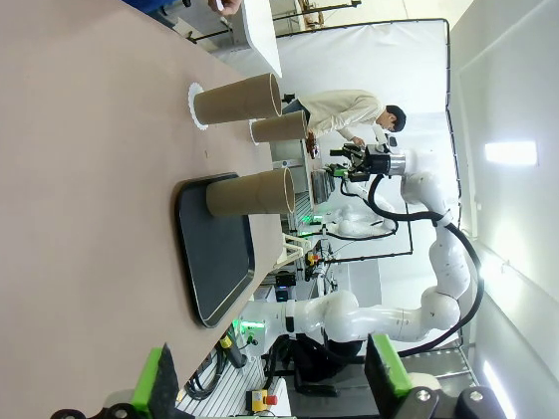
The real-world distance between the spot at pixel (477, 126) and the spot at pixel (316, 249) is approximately two hundred thirty-one centimetres.
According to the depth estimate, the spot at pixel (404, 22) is two hundred seventy-two centimetres from the camera.
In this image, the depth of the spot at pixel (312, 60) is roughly three hundred centimetres.
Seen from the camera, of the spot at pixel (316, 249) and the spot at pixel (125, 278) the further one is the spot at pixel (316, 249).
